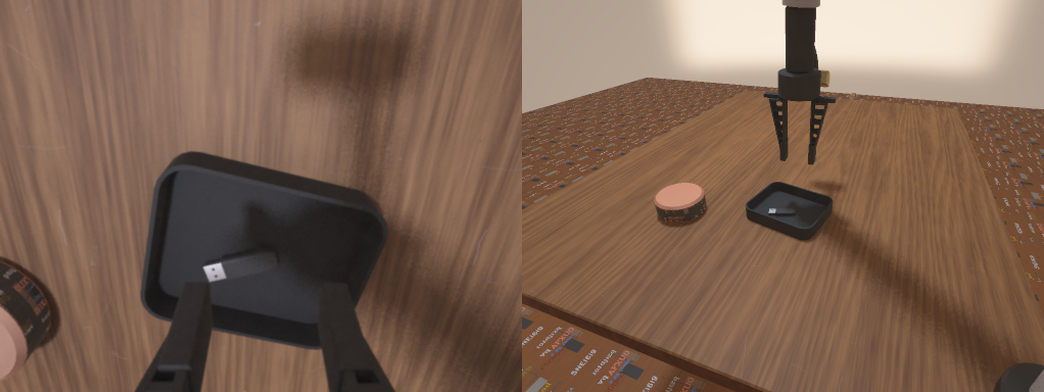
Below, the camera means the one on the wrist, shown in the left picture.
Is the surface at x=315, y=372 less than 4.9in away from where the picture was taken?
No.
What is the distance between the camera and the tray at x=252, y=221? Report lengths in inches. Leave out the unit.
8
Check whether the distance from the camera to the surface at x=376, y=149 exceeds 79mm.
Yes.
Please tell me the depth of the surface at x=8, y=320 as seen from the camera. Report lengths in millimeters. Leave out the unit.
209
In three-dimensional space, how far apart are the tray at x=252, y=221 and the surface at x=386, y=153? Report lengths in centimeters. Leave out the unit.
9
